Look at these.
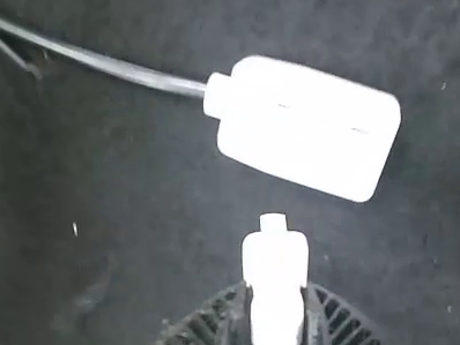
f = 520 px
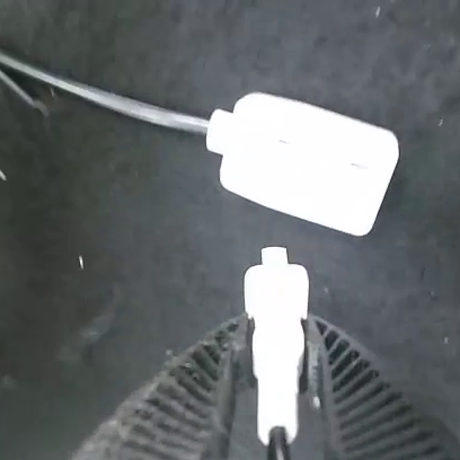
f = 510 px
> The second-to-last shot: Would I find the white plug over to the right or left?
Right.
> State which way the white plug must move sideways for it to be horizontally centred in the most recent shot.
Left.
